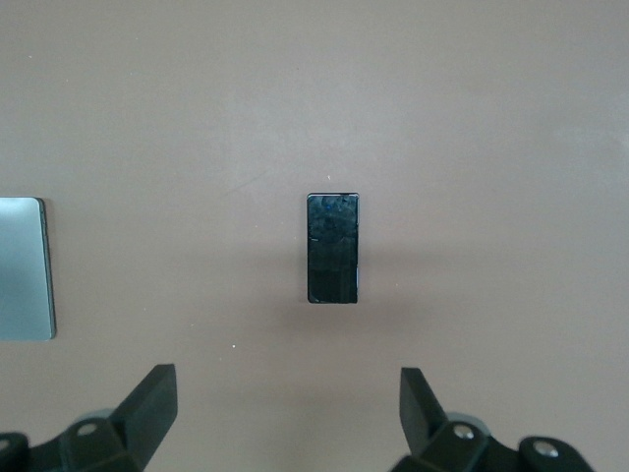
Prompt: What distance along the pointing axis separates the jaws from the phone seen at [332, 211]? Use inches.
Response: 14.7 inches

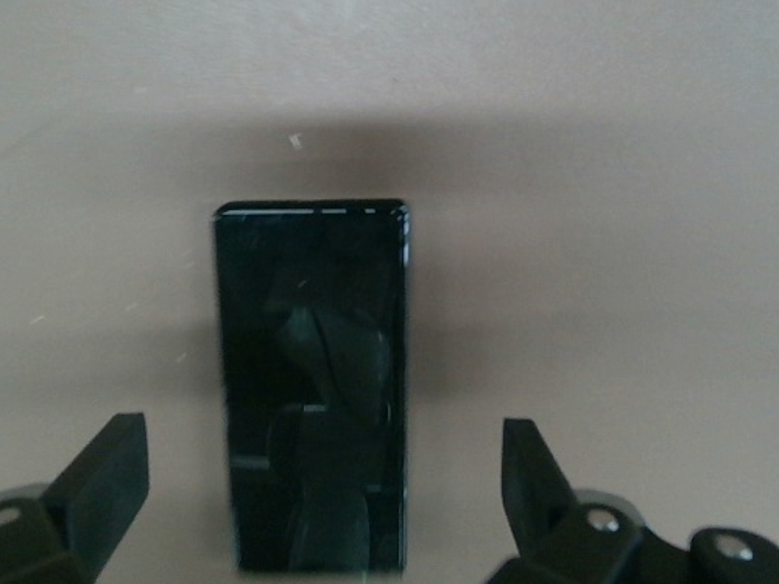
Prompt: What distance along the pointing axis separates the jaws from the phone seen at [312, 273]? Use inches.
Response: 2.1 inches

